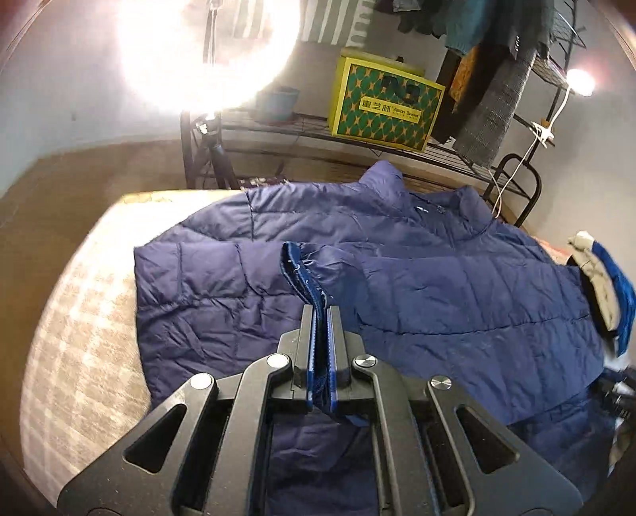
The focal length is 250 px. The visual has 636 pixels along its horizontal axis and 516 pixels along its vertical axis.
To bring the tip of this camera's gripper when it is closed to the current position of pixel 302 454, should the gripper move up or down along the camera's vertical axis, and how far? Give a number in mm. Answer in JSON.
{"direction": "down", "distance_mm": 80}

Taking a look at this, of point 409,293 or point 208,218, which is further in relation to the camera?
point 208,218

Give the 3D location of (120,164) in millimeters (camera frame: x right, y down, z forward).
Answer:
(-1019, -450, 886)

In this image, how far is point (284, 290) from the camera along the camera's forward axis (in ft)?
0.615

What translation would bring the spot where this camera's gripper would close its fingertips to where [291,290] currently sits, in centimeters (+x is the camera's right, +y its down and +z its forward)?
(-2.1, -0.5, 5.7)

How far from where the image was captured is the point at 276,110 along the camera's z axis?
2.323 ft

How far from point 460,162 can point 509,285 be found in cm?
88.3

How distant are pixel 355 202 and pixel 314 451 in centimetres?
25.1

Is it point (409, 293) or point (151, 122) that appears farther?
point (151, 122)

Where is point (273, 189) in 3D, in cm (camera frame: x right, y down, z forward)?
(-5.4, -7.4, 28.3)

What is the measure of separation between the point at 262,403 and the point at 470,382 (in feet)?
0.541

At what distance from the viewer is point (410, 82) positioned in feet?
1.927

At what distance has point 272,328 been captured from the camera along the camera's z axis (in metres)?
0.162

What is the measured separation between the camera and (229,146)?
3.345 feet

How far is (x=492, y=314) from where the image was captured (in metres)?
0.193

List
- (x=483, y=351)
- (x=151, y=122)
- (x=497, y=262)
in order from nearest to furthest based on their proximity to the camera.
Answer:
(x=483, y=351)
(x=497, y=262)
(x=151, y=122)

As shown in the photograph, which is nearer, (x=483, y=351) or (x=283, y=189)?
(x=483, y=351)

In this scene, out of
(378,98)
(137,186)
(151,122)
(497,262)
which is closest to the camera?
(497,262)

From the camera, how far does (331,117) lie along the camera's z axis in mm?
726

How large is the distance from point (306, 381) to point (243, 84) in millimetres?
404

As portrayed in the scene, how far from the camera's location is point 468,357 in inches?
6.26

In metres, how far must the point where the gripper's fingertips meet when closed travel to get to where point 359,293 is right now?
0.071

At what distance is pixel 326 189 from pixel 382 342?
193mm

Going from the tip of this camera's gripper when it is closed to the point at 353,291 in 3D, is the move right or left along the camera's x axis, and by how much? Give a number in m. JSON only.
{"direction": "right", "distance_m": 0.027}

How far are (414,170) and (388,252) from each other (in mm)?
1030

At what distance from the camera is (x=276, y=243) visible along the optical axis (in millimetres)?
228

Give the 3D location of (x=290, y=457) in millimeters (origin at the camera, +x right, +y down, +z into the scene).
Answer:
(-16, 116, 101)
